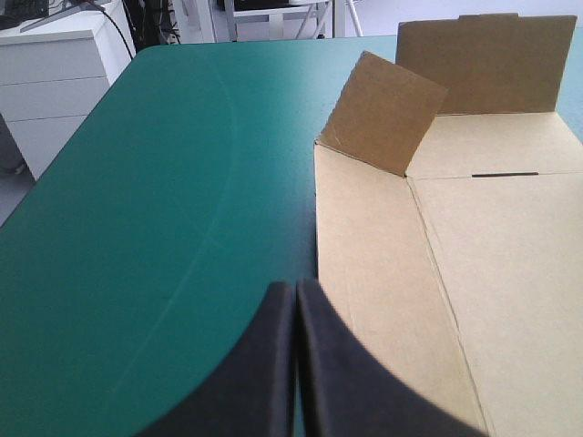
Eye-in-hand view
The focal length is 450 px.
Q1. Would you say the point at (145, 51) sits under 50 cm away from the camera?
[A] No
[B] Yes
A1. A

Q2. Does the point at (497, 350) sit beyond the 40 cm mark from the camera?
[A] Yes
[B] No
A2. B

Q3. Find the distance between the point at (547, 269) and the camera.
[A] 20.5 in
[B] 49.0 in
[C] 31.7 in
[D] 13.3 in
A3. D

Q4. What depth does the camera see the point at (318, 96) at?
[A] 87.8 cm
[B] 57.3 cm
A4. B

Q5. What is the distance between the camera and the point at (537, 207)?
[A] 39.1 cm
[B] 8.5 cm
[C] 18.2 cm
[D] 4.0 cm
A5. A

